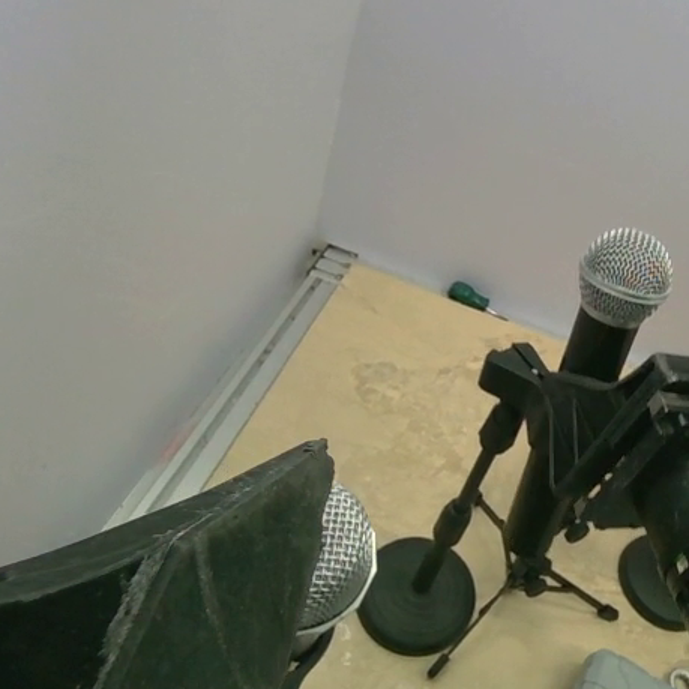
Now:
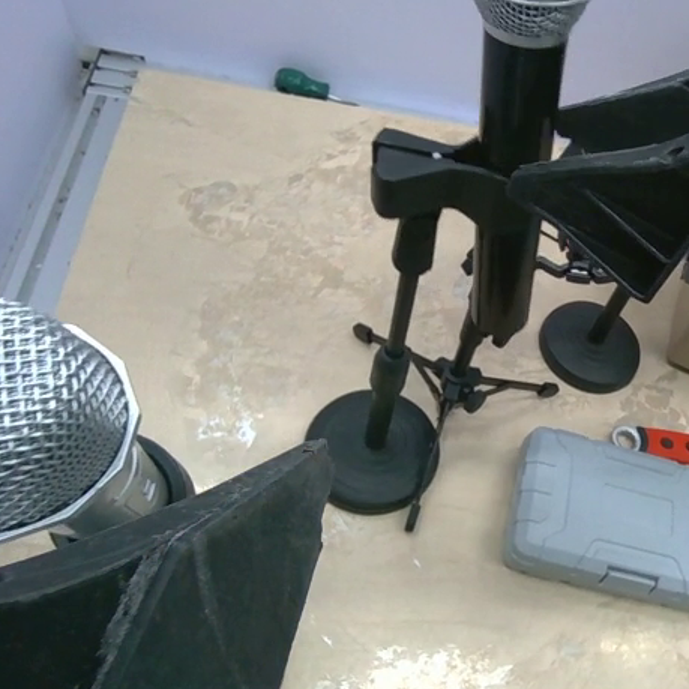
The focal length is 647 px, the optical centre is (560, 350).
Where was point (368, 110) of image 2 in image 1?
[515, 326]
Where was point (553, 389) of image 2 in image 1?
[612, 613]
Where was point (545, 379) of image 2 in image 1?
[613, 601]
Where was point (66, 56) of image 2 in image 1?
[303, 244]
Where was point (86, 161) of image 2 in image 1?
[293, 325]
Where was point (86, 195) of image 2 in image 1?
[285, 352]
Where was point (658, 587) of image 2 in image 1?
out of view
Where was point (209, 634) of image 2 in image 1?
on the gripper
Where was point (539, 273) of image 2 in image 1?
hidden
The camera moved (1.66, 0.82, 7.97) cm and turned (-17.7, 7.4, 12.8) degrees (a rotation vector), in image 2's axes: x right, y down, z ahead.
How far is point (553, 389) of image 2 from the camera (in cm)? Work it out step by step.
In image 1: (612, 613)
Lens distortion: small
Corrected for the turn = (612, 613) rotated by (17.7, -7.4, -12.8) degrees = (559, 393)
Shift in x = 559 − 553 = 6 px, too small to triangulate
Depth by eye ≈ 62.6 cm
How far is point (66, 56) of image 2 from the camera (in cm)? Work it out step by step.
In image 1: (303, 244)
Lens distortion: too large to triangulate
Depth by eye ≈ 67.2 cm
